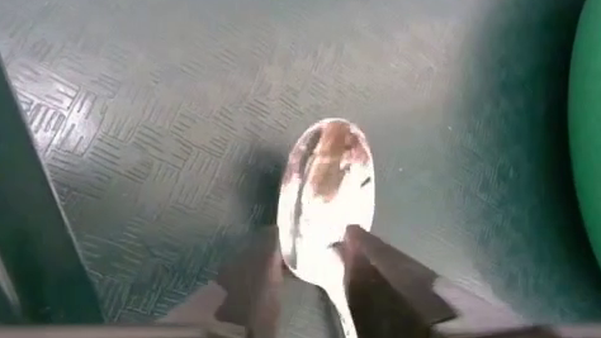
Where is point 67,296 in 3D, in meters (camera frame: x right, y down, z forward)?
(-0.057, 0.031, 0.096)

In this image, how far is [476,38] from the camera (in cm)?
18.3

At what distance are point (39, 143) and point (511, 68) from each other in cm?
19.0

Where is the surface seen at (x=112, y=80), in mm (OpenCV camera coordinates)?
(-49, -23, 104)

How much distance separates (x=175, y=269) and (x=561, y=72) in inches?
8.26

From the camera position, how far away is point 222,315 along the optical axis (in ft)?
0.196

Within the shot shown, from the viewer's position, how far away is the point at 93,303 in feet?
0.322

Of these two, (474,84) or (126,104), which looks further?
(474,84)

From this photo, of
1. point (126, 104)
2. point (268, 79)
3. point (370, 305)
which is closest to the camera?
point (370, 305)

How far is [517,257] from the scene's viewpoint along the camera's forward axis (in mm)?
184

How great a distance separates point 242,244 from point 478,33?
0.462 ft

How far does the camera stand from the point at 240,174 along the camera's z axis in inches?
4.76

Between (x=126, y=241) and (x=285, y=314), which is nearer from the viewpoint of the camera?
(x=126, y=241)

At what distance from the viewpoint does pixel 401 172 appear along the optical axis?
6.03 inches

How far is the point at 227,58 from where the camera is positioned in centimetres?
12.2

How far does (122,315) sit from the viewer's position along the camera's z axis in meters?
0.100

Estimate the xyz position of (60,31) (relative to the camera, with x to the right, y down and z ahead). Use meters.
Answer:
(-0.060, -0.035, 0.099)

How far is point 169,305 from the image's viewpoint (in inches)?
4.19

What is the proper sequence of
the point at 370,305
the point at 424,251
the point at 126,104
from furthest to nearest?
the point at 424,251
the point at 126,104
the point at 370,305

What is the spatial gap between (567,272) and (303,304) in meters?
0.147

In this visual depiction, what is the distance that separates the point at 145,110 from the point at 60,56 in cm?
2.4

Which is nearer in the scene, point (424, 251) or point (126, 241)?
point (126, 241)

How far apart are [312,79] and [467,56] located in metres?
0.081
